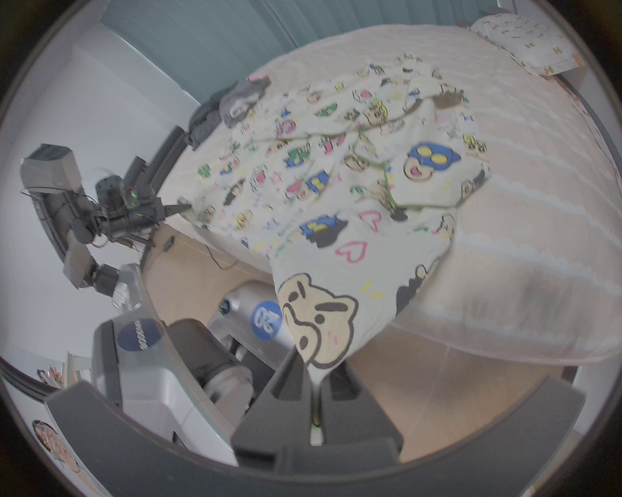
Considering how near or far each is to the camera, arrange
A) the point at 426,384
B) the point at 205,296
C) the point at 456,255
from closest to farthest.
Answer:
the point at 456,255
the point at 426,384
the point at 205,296

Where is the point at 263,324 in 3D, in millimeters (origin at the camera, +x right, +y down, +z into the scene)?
(-114, 183, 382)

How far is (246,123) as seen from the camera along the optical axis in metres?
0.419

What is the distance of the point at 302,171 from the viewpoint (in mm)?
230

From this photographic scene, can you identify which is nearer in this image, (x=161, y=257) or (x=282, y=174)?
(x=282, y=174)

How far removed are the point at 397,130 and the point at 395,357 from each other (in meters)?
0.586

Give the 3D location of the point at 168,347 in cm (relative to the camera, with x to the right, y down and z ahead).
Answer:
(-18.9, 13.1, 16.0)

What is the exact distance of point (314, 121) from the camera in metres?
0.268

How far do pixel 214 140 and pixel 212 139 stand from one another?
0.169ft

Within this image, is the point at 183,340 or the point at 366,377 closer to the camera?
the point at 183,340

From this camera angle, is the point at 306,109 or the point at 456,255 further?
the point at 306,109

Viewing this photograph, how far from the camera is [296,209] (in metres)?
0.219

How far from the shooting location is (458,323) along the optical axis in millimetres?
121

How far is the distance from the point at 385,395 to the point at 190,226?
0.788 metres

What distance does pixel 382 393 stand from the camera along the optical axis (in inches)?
16.06

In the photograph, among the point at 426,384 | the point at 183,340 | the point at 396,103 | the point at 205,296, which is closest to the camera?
the point at 396,103

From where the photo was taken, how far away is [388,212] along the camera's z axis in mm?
145

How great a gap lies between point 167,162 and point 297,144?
242.1 centimetres

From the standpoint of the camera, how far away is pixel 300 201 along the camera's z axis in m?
0.220

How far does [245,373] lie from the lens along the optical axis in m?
0.241

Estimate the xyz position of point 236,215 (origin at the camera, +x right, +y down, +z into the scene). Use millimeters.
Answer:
(-133, -59, 284)

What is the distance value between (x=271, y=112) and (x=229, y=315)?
1.874 ft

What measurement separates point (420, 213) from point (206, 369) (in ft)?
1.146
